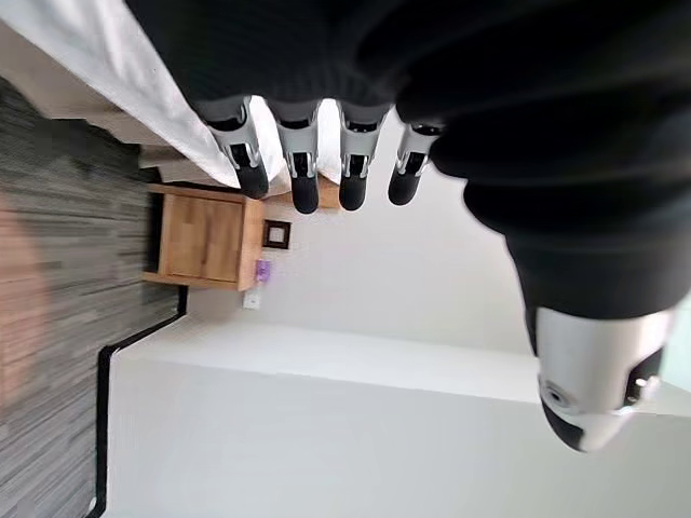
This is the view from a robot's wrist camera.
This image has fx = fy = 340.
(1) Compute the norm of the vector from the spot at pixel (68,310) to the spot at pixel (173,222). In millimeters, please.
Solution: 478 mm
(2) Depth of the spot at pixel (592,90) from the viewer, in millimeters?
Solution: 75 mm
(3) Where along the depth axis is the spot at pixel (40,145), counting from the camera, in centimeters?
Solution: 86.3 cm
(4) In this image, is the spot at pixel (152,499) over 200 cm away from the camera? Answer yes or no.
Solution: no
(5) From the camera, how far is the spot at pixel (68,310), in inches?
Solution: 39.5 in
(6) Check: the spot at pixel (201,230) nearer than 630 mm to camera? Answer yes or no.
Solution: no
